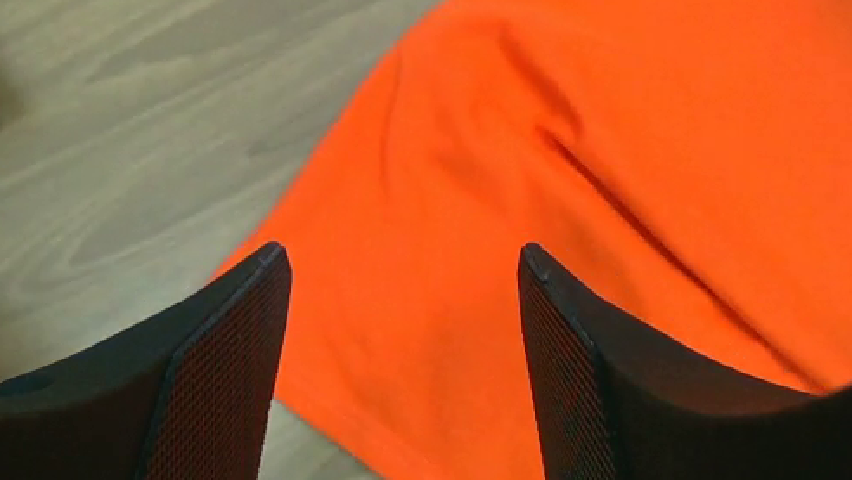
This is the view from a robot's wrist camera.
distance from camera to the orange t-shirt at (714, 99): 37.0 cm.
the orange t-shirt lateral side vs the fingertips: Right.
